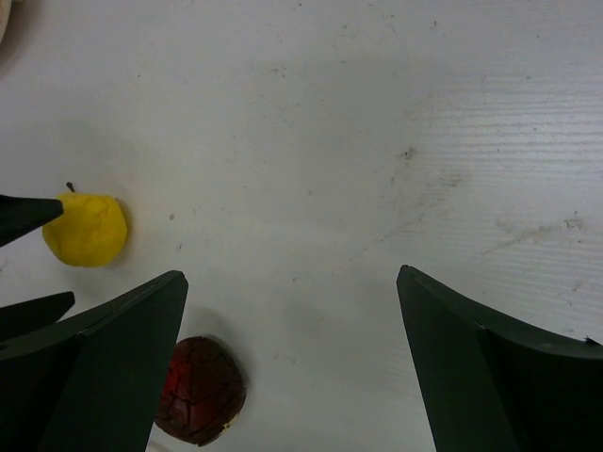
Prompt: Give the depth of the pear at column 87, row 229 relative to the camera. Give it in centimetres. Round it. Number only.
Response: 29

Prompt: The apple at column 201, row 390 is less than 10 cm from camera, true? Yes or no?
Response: no

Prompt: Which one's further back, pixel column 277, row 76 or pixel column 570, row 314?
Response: pixel column 277, row 76

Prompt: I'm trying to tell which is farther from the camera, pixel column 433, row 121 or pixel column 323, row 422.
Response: pixel column 323, row 422

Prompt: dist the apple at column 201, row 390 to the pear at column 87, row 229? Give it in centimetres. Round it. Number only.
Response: 16

